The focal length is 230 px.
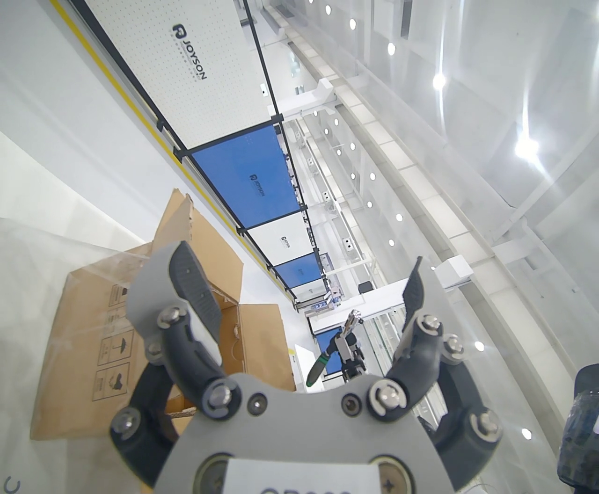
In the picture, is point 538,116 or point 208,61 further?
point 538,116

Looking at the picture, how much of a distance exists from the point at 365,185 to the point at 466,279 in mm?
4420

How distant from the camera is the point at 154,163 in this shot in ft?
6.104

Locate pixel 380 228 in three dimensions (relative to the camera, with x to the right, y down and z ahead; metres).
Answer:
(2.701, -0.657, 8.019)

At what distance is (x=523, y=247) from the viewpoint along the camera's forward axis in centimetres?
430.1

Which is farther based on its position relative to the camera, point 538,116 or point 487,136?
point 487,136

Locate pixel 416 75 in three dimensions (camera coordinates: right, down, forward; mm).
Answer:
(2737, -4267, 5304)

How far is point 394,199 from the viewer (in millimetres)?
7096

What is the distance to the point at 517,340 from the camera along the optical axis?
13.739 ft

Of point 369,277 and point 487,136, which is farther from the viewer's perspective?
point 369,277

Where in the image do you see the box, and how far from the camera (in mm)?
(93, 327), 290 mm

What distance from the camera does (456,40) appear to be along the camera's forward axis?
4.069m

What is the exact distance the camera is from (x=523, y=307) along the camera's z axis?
4.400 metres

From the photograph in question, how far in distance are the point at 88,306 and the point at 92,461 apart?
20.4cm

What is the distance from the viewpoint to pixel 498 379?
479.9 centimetres

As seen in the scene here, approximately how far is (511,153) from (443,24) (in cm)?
295.9

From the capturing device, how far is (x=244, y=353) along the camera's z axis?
20.93 inches

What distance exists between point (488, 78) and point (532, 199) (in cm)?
244.8
